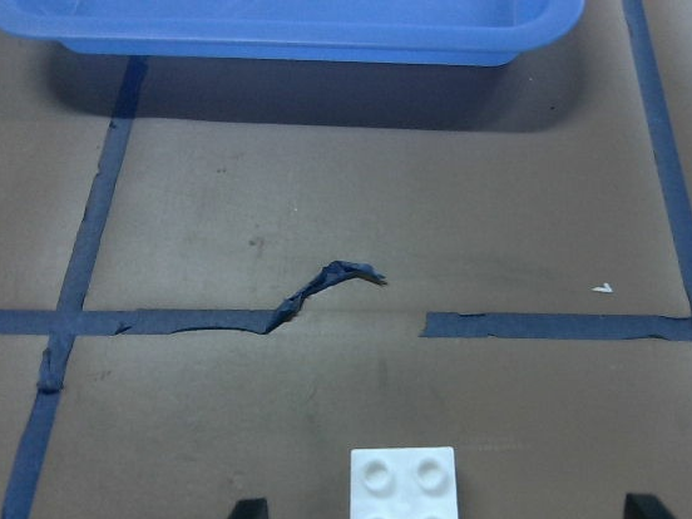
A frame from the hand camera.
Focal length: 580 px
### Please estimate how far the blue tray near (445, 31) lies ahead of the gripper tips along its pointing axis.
That'd be 3.6 in.

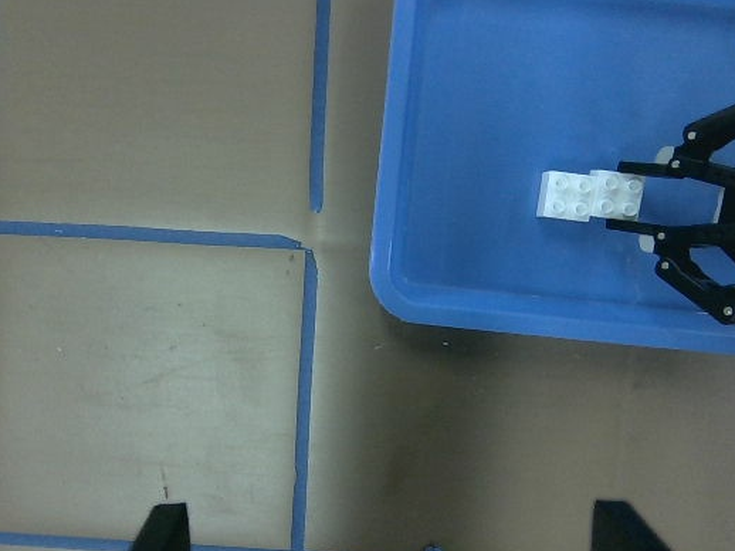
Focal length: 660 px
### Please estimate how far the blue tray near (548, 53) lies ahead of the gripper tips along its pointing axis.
That'd be 13.1 in.

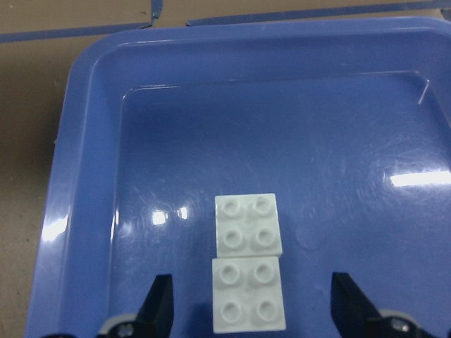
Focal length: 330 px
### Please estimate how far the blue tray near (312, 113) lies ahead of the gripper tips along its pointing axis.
That'd be 2.9 in.

